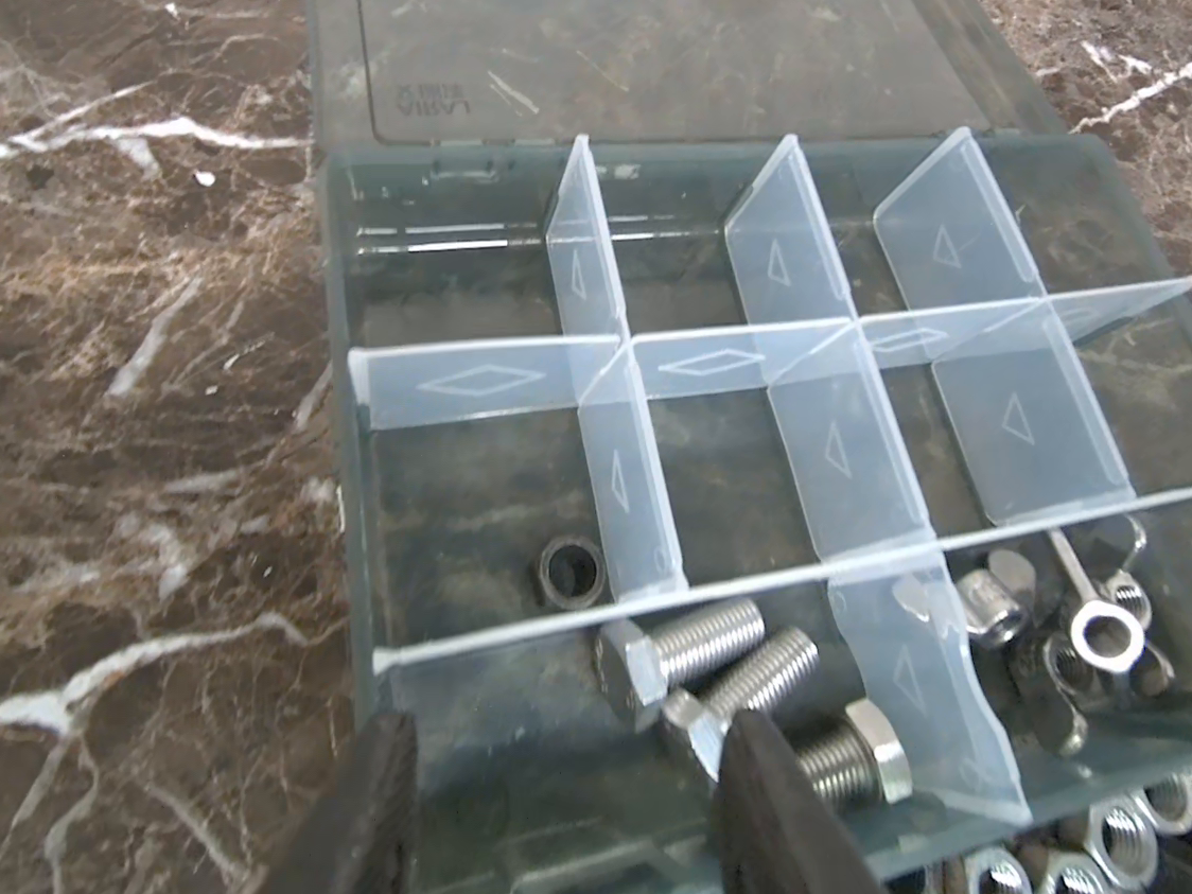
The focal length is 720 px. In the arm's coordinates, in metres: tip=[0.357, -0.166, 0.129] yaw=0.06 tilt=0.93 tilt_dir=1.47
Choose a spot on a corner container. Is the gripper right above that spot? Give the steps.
Corner container: at (493, 680)
Where the gripper would land: (471, 737)
Gap right in the image ≈ 0.006 m
Gap up in the image ≈ 0.014 m
Image right, in the arm's axes = (cos(yaw), sin(yaw)) = (cos(0.06), sin(0.06)) = (0.998, 0.060)
Image up, in the arm's axes = (-sin(yaw), cos(yaw)) = (-0.060, 0.998)
Move = gap right * image right + gap up * image up = 0.006 * (0.998, 0.060) + 0.014 * (-0.060, 0.998) = (0.005, 0.014) m
Goal = tip + move = (0.357, -0.166) + (0.005, 0.014) = (0.362, -0.152) m
Distance to move = sqrt(0.005^2 + 0.014^2) = 0.015 m
Lined up (within 0.02 m)? 0.015 < 0.02, so yes
